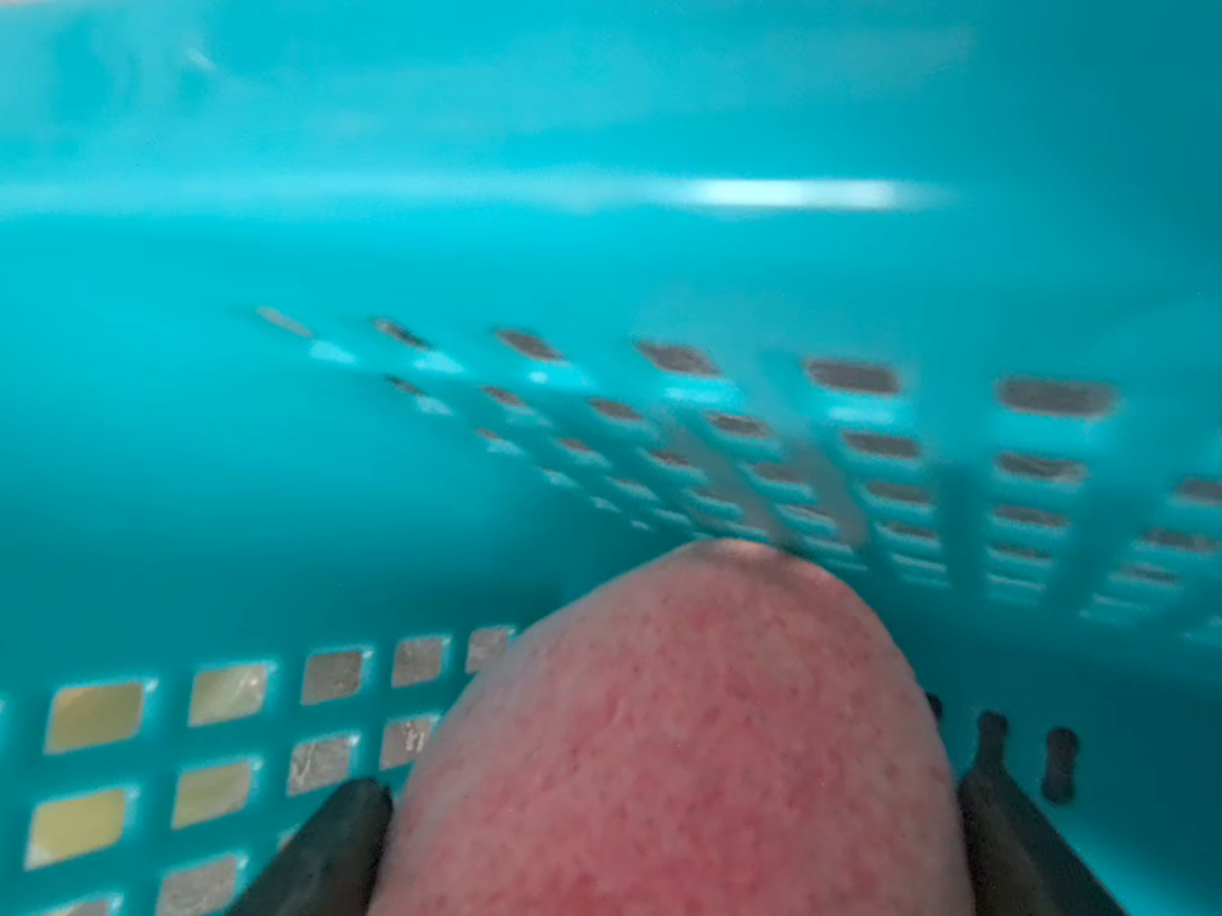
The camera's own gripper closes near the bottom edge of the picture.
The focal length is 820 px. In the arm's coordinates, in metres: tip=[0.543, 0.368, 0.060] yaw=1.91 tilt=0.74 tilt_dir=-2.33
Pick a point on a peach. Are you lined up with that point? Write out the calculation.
Peach: pixel (669, 891)
Where the gripper would land if lowered straight down: (675, 848)
Offset right in the picture ≈ 0.009 m
Offset up in the picture ≈ 0.005 m (as if seen from straight overhead; perspective puts the point's pixel below the landing spot)
Picture right, in the arm's axes = (cos(yaw), sin(yaw)) = (cos(1.91), sin(1.91)) = (-0.333, 0.943)
Picture up, in the arm's axes = (-sin(yaw), cos(yaw)) = (-0.943, -0.333)
Move = offset right × picture right + offset up × picture up = 0.009 × (-0.333, 0.943) + 0.005 × (-0.943, -0.333) = (-0.008, 0.007) m
Target = tip + move = (0.543, 0.368) + (-0.008, 0.007) = (0.535, 0.375) m
Length of the move = √((-0.008)² + 0.007²) = 0.011 m
Lined up (within 0.02 m)? 0.011 < 0.02, so yes
